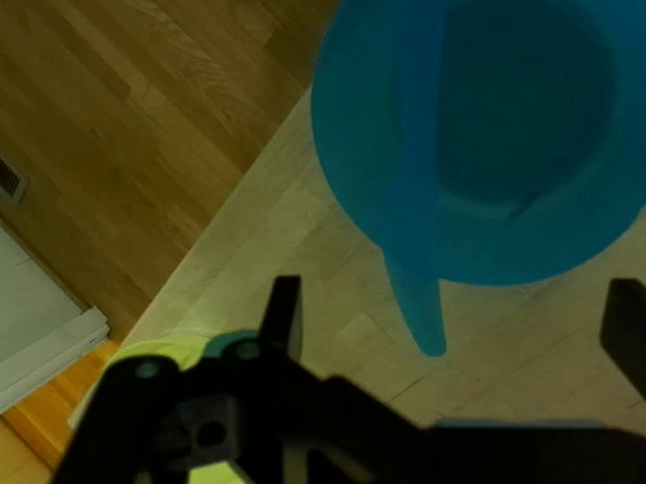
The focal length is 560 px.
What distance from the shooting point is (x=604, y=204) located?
0.624ft

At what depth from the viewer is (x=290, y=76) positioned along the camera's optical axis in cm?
123.4

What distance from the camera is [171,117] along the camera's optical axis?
4.671ft

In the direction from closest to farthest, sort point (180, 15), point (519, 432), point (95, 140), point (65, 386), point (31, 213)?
1. point (519, 432)
2. point (180, 15)
3. point (95, 140)
4. point (31, 213)
5. point (65, 386)

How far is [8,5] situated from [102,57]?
33.0 centimetres

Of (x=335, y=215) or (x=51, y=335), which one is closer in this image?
(x=335, y=215)

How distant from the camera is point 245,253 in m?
0.305

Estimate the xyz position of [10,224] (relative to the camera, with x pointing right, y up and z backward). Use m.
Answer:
(-1.014, 0.059, -1.873)

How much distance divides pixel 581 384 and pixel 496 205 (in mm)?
92

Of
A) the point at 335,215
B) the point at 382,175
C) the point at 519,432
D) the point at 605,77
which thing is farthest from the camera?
the point at 335,215

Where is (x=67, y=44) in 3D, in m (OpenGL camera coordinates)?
(-0.664, 0.516, -1.488)

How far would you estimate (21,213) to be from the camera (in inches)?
71.98

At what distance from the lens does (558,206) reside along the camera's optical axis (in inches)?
8.59

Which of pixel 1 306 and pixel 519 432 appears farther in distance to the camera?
pixel 1 306

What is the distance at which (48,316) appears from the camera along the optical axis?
5.839 feet

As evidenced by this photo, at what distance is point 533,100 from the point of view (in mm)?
213

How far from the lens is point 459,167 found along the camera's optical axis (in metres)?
0.235

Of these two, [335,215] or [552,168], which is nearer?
[552,168]

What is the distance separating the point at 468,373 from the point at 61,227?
5.688 feet

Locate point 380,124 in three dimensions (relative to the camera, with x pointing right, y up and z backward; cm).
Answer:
(2.4, 4.9, -23.3)

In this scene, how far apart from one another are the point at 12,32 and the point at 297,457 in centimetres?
178.9

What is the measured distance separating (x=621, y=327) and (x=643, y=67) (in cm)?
8.7

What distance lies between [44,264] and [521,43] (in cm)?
194.5
